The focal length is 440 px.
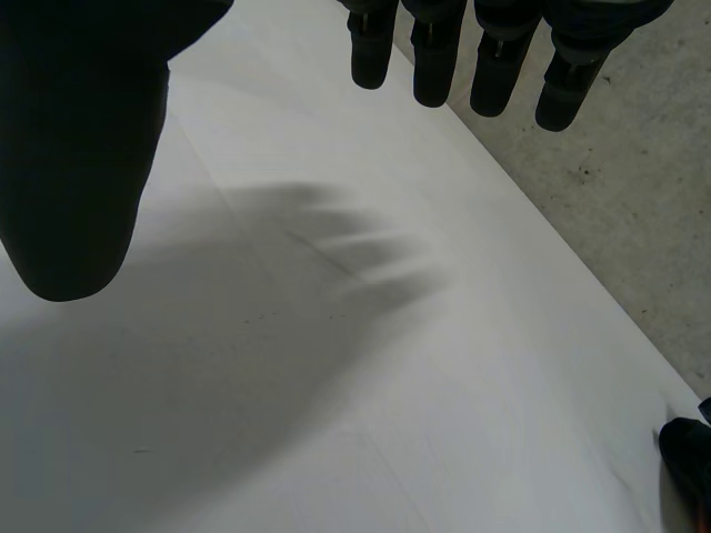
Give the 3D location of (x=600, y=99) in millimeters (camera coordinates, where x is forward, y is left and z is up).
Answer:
(562, -322, 212)

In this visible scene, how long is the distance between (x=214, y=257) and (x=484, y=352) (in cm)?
15.4

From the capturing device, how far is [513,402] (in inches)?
8.88

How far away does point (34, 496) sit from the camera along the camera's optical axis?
88 millimetres

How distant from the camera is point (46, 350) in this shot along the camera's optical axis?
0.349 ft

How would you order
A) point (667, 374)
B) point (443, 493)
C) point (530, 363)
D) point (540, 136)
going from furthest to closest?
1. point (540, 136)
2. point (667, 374)
3. point (530, 363)
4. point (443, 493)

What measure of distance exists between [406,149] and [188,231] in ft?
0.826

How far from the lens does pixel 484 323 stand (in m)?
0.261

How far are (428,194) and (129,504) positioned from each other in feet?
0.923

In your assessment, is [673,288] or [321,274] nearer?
[321,274]

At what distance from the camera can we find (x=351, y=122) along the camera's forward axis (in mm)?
327

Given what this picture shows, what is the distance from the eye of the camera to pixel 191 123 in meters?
0.200

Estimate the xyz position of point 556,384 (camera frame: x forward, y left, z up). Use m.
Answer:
(0.272, -0.128, -0.076)

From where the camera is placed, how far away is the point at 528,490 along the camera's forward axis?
0.616 feet

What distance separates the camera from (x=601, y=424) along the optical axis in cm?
27.8

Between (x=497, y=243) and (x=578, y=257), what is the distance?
291mm

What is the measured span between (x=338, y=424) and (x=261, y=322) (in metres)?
0.043

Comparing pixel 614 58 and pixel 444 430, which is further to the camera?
pixel 614 58

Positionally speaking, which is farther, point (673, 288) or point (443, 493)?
point (673, 288)

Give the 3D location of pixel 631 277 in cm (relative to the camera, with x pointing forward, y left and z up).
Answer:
(56.6, -36.5, -1.8)

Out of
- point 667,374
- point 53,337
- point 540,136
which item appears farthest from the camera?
point 540,136

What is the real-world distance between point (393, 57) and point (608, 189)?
13.67 inches

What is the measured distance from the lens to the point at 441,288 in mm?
253
